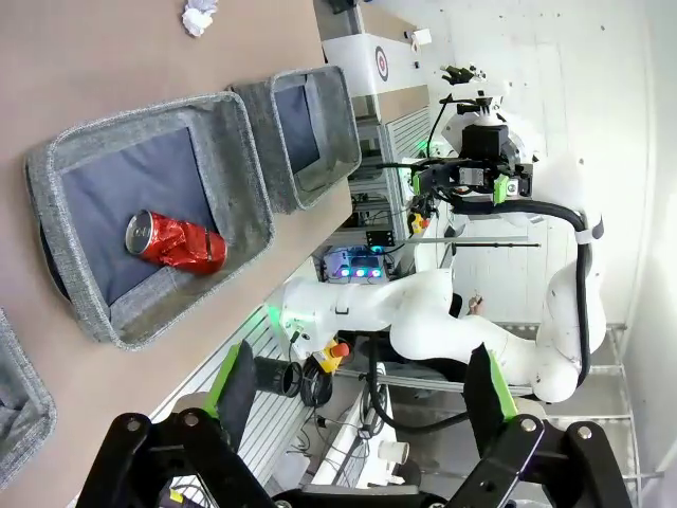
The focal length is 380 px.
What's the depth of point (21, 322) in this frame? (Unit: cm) About 31 cm.
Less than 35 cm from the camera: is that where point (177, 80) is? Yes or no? No.
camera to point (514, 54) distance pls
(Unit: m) About 2.18 m.
